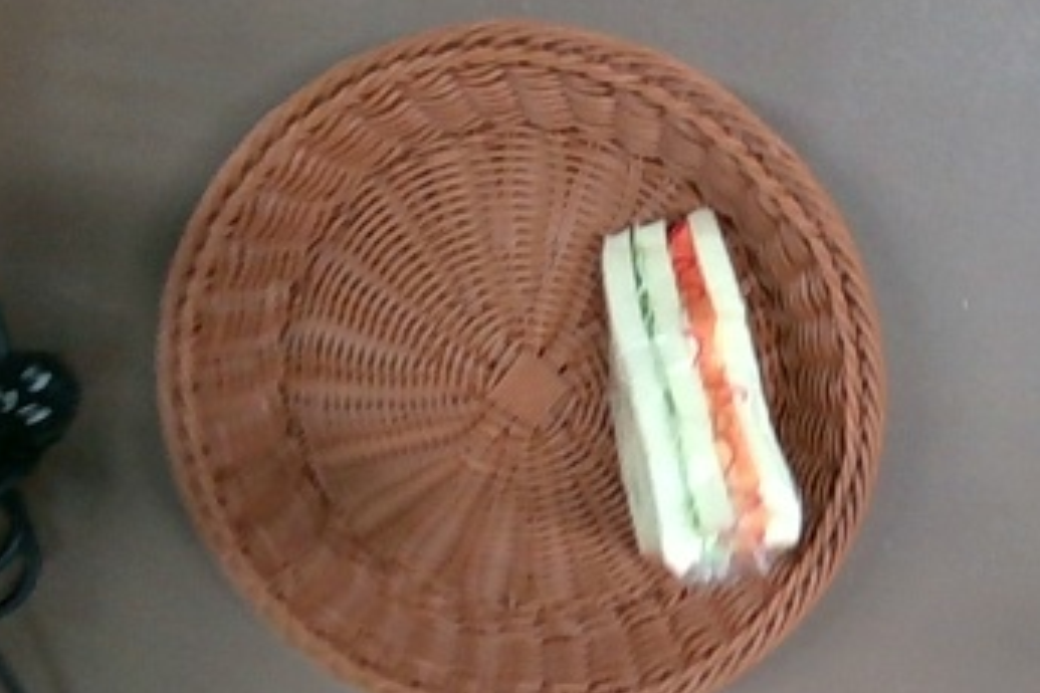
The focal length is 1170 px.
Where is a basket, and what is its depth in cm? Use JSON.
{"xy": [381, 351], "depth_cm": 50.1}
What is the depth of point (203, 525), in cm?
48.7
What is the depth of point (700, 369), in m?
0.434
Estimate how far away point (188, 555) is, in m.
0.551
